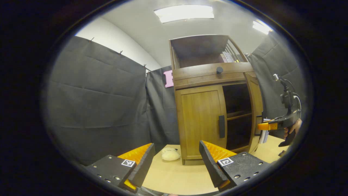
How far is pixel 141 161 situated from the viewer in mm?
78

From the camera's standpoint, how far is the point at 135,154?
9.0 centimetres

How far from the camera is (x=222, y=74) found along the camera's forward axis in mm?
426
